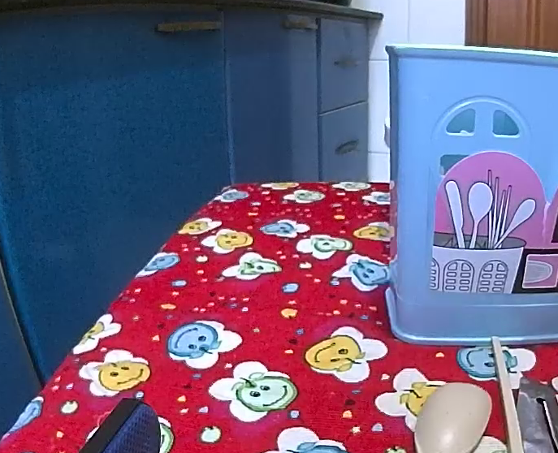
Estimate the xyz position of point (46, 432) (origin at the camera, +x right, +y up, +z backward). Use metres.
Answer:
(-0.109, -0.089, -0.197)

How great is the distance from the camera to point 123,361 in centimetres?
24.8

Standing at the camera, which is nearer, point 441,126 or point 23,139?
point 441,126

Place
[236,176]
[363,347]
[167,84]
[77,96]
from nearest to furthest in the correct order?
[363,347]
[77,96]
[167,84]
[236,176]

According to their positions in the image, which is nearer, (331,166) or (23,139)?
(23,139)

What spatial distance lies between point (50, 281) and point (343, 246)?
15.38 inches

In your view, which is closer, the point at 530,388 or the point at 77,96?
the point at 530,388

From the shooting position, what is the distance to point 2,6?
17.12 inches

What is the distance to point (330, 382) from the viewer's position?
0.712 feet

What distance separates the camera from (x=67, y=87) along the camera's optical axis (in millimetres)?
548

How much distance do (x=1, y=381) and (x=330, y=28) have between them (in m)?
1.06

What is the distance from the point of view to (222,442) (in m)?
0.19

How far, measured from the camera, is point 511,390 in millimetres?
190

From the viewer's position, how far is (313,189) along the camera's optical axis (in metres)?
0.50

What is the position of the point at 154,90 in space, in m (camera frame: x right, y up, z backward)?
(-0.183, 0.194, -0.690)

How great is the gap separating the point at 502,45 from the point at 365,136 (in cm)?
51.3

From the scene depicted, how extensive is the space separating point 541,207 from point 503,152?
0.03 m

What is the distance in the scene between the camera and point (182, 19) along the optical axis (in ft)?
2.32

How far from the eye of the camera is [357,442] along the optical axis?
180 millimetres

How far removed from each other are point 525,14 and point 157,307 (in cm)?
135.4

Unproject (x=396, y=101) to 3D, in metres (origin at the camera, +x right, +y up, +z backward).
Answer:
(0.050, 0.055, -0.212)

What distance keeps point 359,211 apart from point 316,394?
9.58 inches

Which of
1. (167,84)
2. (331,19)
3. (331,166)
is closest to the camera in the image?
(167,84)
